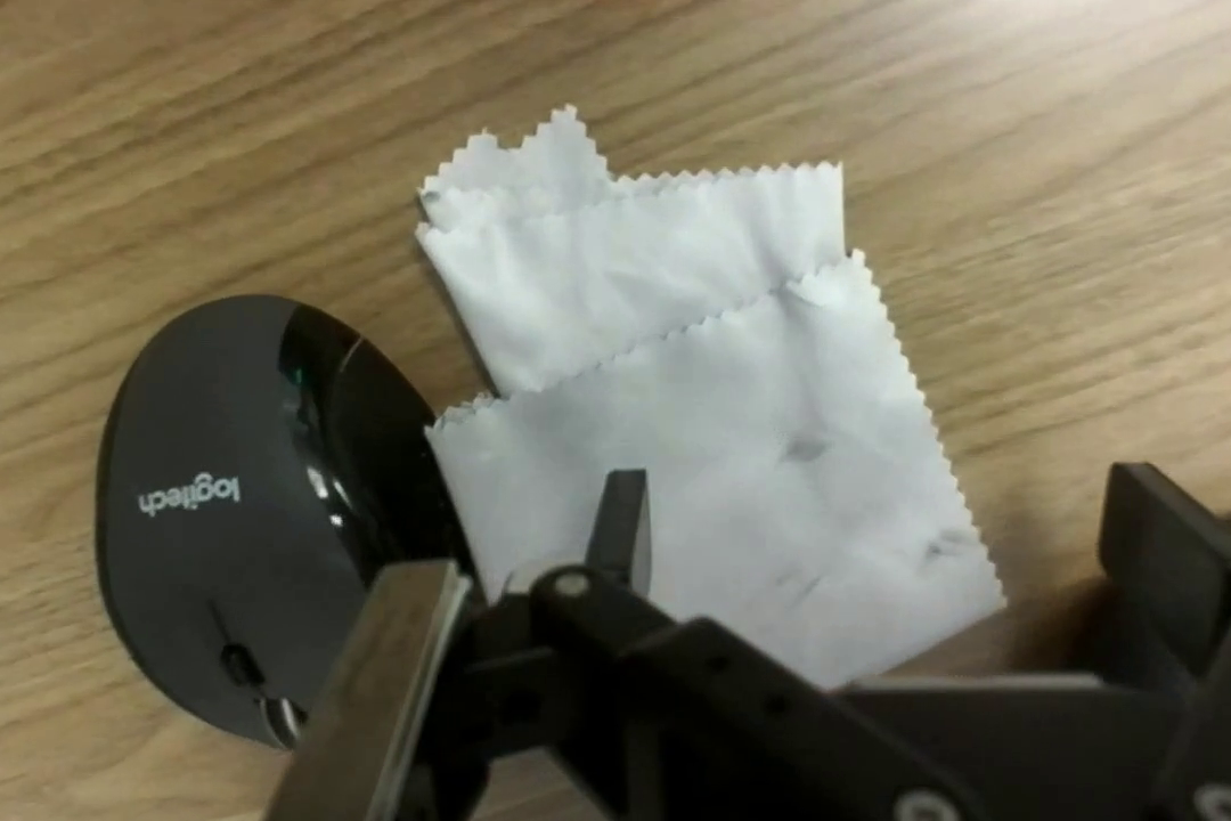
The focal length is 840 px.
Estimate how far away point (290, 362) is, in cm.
16.8
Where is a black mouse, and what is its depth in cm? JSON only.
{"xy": [215, 502], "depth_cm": 15.8}
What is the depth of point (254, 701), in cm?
16.4
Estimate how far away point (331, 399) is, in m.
0.168
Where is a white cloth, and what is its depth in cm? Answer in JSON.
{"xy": [707, 389], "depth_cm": 19.3}
